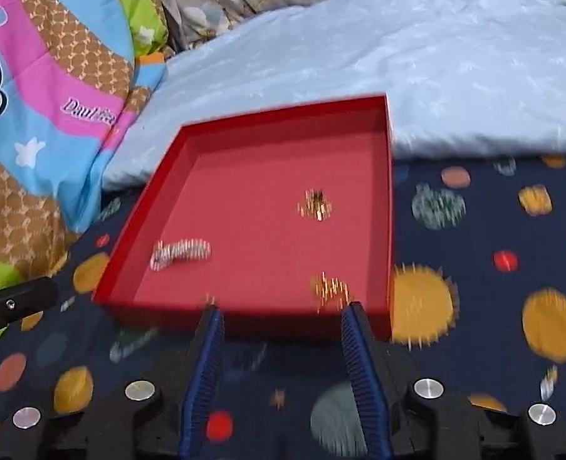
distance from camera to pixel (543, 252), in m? ~0.265 metres
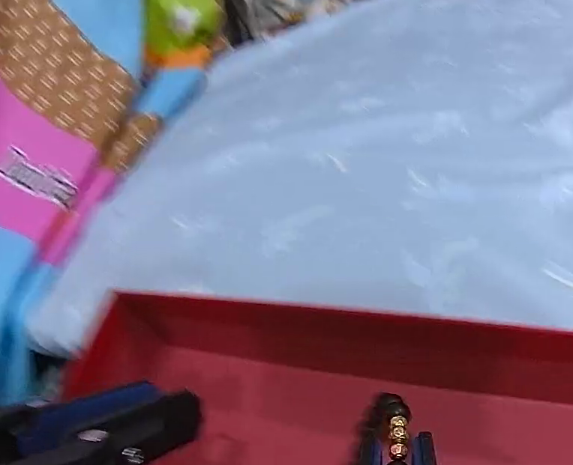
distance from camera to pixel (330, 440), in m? ~0.169 metres
